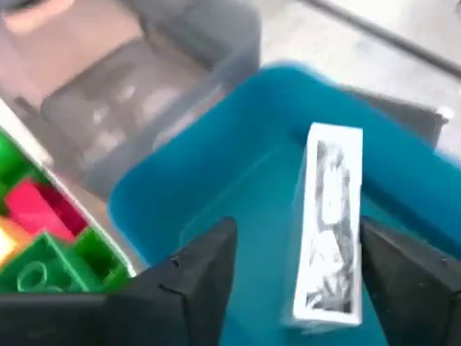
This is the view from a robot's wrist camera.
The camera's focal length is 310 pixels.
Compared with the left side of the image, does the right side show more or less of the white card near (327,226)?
More
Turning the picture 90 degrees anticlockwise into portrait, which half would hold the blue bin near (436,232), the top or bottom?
Top
